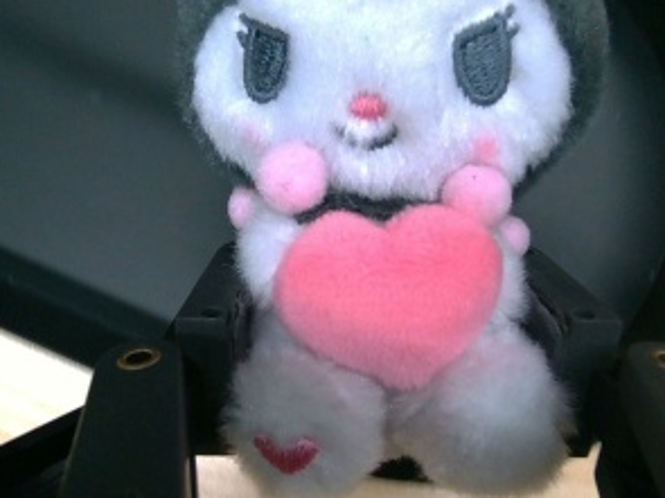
What's the camera's distance to the pink heart seen at (388, 285) in cm? Use a full sentence.
=> Seen from the camera, the pink heart seen at (388, 285) lies at a depth of 5.5 cm.
Is the small plush toy seen at (377, 212) nearer to the camera than the surface at (129, 318), or the other way round? Use a full sentence.
=> Of the small plush toy seen at (377, 212) and the surface at (129, 318), the one nearer the lens is the small plush toy seen at (377, 212).
For my depth test, please say which of the surface at (557, 321) and the surface at (89, 91) is the farther object. Use a full sentence.
=> Of the surface at (557, 321) and the surface at (89, 91), the one with the larger depth is the surface at (89, 91).
How far is the surface at (643, 59) from where the picture was taken in cm? Tell me briefly.
=> The surface at (643, 59) sits 13.6 cm from the camera.
What is the true 3D distance from the surface at (643, 59) to the pink heart seen at (388, 285) in cm? Use a full sentence.
=> Measured in 3D, the distance from the surface at (643, 59) to the pink heart seen at (388, 285) is 12.7 cm.
Give me the depth of the surface at (562, 246). Answer in cm. Use a full sentence.
=> The camera is separated from the surface at (562, 246) by 13.6 cm.
Farther one, the surface at (260, 86) or the surface at (587, 463)? Use a full sentence.
=> Between the surface at (260, 86) and the surface at (587, 463), the greater distance from the camera belongs to the surface at (587, 463).
